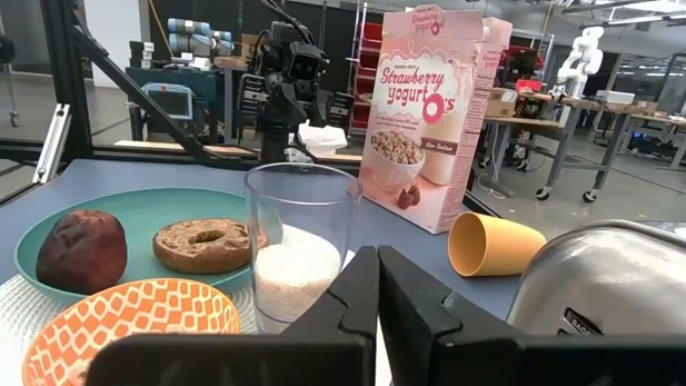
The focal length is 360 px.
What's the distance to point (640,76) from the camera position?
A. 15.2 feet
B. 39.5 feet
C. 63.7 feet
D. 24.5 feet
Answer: A. 15.2 feet
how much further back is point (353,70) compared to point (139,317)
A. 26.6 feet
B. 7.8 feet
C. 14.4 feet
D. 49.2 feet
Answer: C. 14.4 feet
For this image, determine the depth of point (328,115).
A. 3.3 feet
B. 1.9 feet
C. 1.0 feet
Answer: B. 1.9 feet
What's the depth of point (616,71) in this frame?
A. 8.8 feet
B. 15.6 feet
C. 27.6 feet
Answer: B. 15.6 feet
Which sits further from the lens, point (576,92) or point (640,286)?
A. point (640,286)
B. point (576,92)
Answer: B. point (576,92)
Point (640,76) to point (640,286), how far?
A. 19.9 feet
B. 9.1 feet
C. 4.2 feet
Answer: A. 19.9 feet
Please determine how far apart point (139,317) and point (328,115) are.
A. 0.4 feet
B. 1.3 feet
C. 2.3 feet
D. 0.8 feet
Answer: B. 1.3 feet
